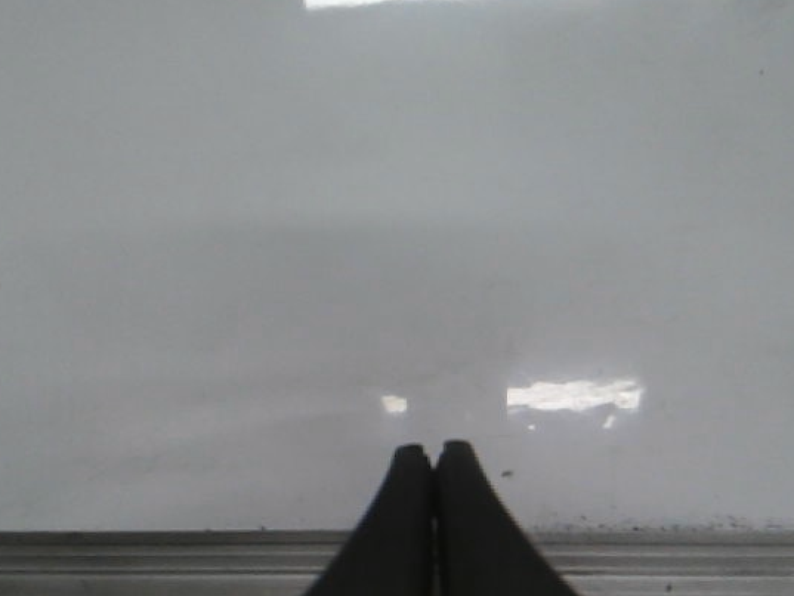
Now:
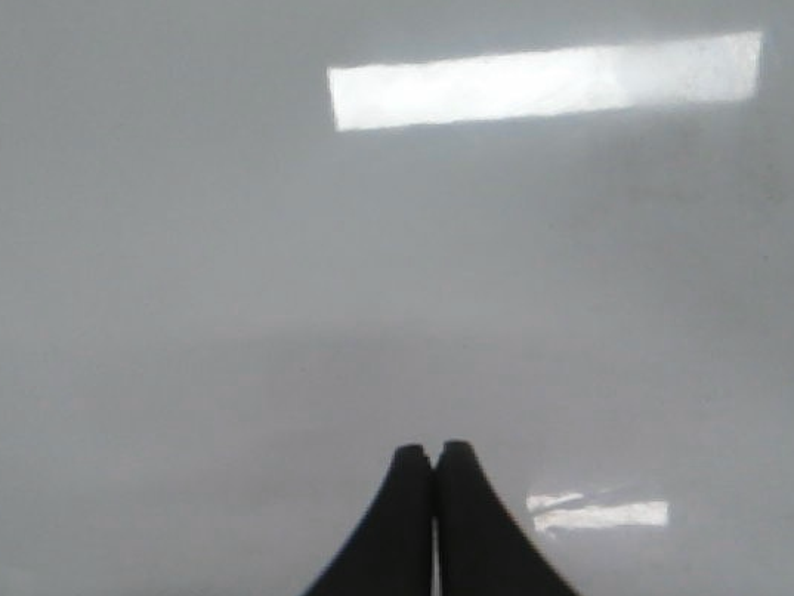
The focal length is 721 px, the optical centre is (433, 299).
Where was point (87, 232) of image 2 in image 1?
out of view
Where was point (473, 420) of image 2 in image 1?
[437, 257]
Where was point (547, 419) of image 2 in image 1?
[517, 253]
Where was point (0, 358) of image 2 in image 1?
out of view
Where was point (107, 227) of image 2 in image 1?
[9, 42]
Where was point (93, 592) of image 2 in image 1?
[27, 444]
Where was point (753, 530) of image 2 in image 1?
[734, 364]
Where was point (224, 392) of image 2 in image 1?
[157, 230]
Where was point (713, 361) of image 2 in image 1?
[700, 186]
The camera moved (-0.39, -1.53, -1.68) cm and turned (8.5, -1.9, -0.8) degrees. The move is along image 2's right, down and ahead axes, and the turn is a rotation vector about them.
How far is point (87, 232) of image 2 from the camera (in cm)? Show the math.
Same point in image 1: out of view, so can't triangulate
Depth by eye ≈ 19.5 cm
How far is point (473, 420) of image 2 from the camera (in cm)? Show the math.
Same point in image 1: (437, 257)
Lens distortion: small
Corrected for the turn = (437, 257) rotated by (-8.5, 1.9, 0.8) degrees = (461, 364)
Shift in y = 364 − 420 = -56 px
Pixels from centre = 364 − 299 = 65 px
Depth = (focal length × move down − pixels from centre × move ahead) / shift = (721 × (-1.53) − 65 × (-1.68)) / (-56) = (-1103.13 − (-109.2)) / (-56) = -993.93 / (-56) = 17.7 cm
